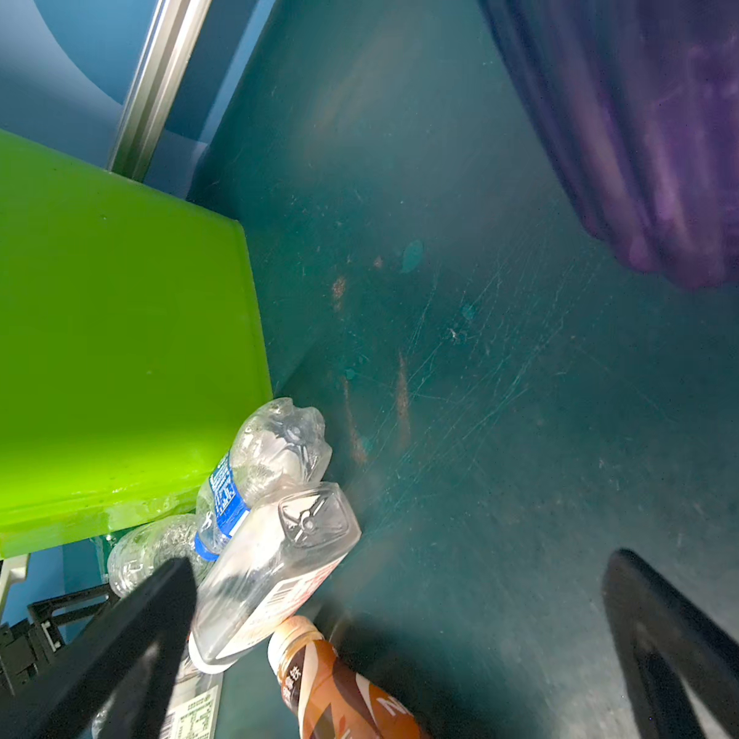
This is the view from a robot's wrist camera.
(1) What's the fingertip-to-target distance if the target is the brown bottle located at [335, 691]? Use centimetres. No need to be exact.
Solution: I'd put it at 18 centimetres.
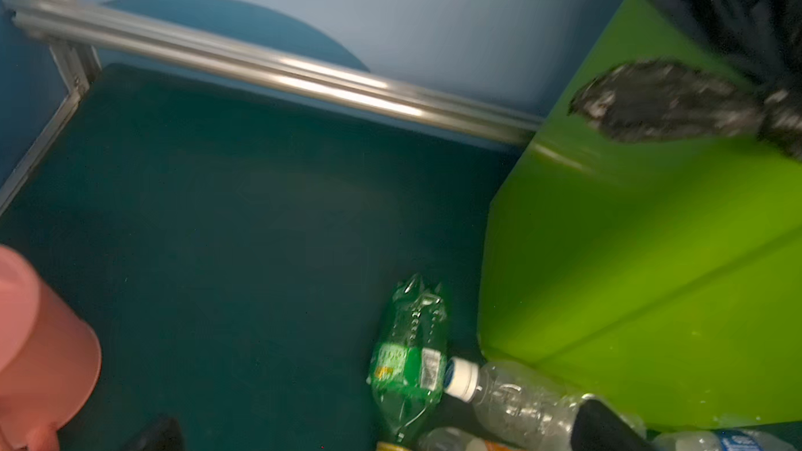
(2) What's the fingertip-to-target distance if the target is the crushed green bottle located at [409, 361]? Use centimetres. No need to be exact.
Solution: I'd put it at 26 centimetres.
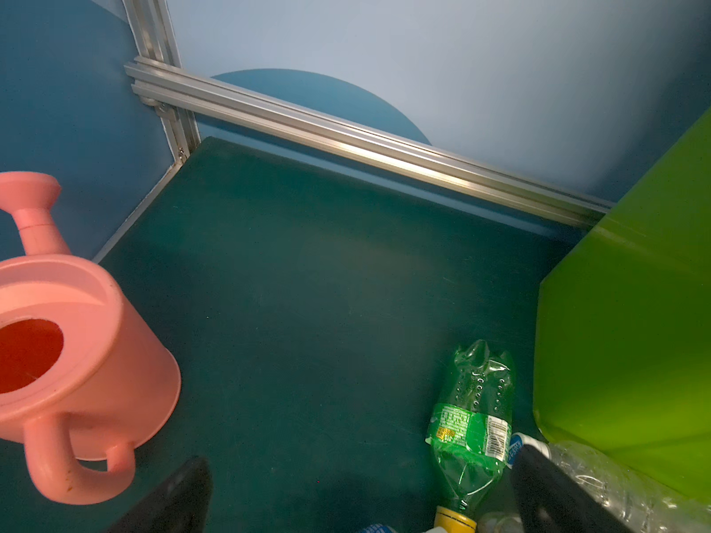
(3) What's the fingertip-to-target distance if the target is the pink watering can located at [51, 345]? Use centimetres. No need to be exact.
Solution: I'd put it at 20 centimetres.
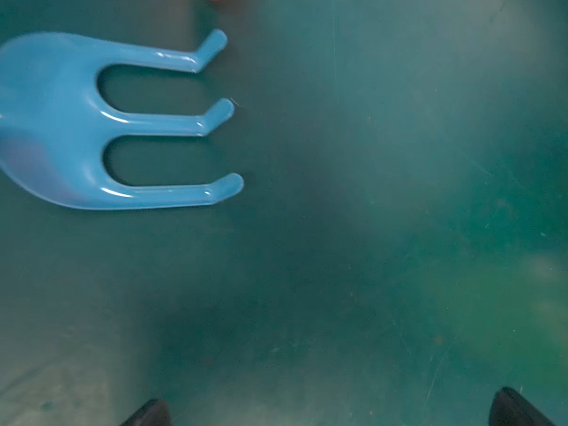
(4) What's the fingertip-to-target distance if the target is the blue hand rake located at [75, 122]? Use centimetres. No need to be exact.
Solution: I'd put it at 14 centimetres.
